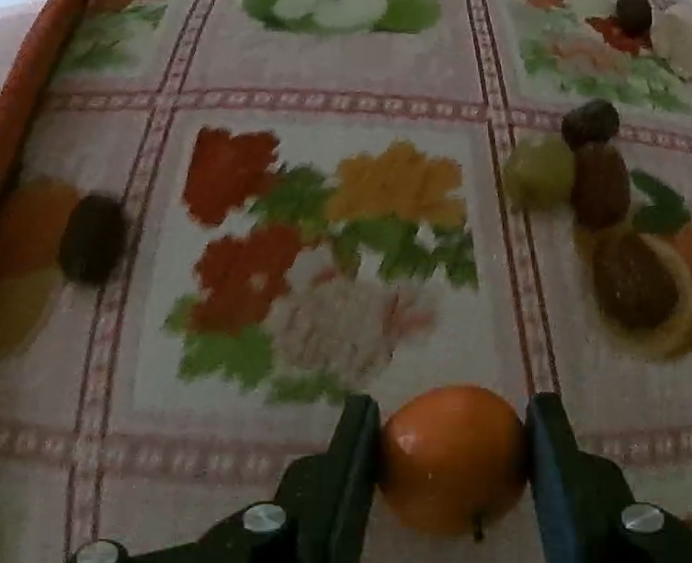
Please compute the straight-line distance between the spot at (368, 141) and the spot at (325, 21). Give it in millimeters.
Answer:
69 mm
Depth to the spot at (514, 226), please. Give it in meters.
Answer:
0.171 m
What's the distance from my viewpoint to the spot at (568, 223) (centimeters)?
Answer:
17.4 cm
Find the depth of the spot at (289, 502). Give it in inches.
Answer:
3.3 in
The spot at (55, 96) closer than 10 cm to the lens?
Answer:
no
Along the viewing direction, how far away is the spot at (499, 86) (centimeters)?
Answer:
20.3 cm
